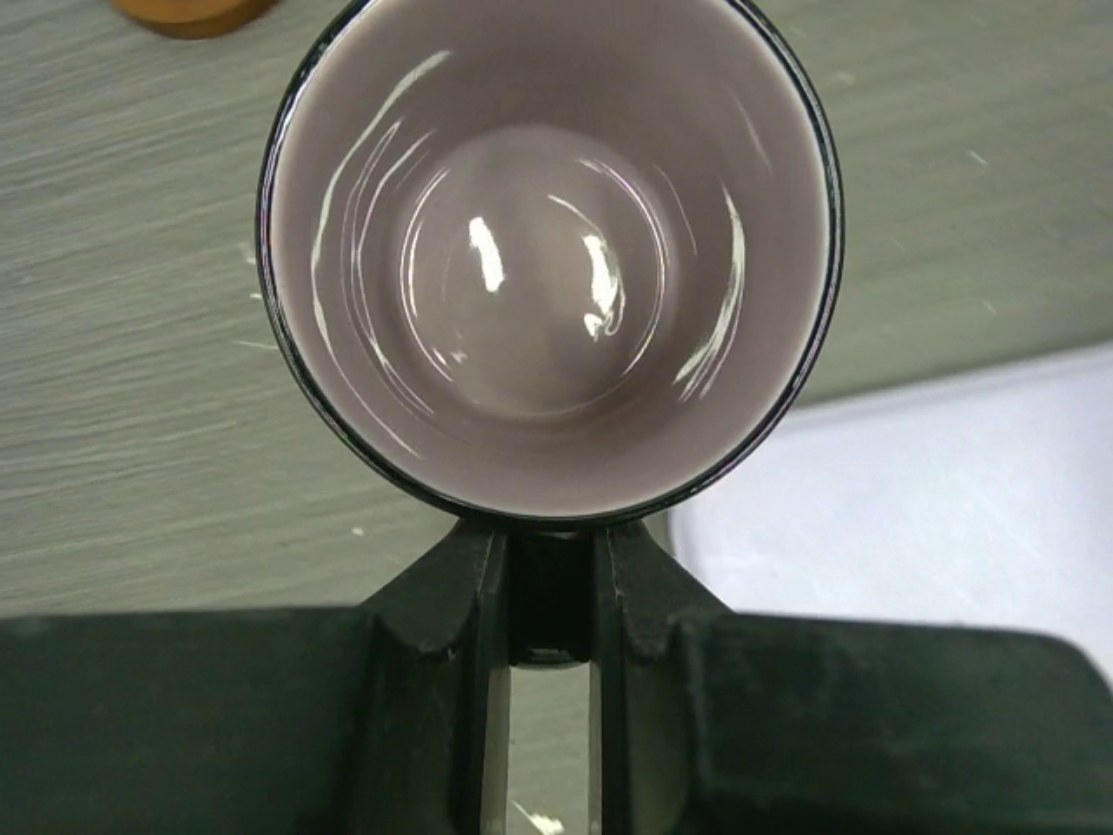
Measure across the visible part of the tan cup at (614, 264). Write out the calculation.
Actual size ≈ 8.7 cm
Edge pixels: (259, 264), (840, 264)
Size in pixels = 840 - 259 = 581 px
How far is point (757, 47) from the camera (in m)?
0.101
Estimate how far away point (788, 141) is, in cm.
10.6
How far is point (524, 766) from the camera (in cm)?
24.4
